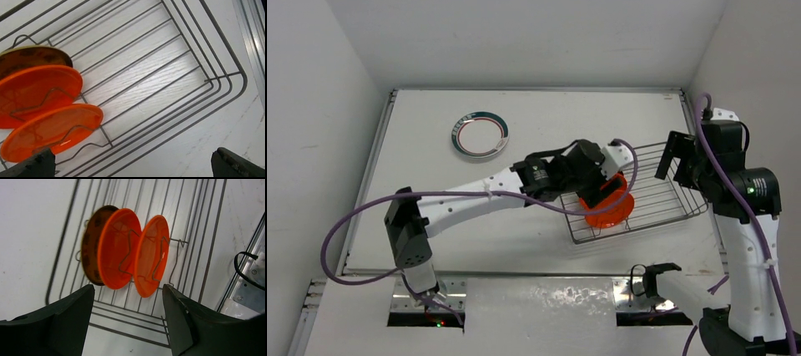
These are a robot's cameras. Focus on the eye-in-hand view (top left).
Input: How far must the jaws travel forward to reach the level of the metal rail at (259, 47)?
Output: approx. 0.311 meters
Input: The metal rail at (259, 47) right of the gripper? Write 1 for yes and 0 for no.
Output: 1
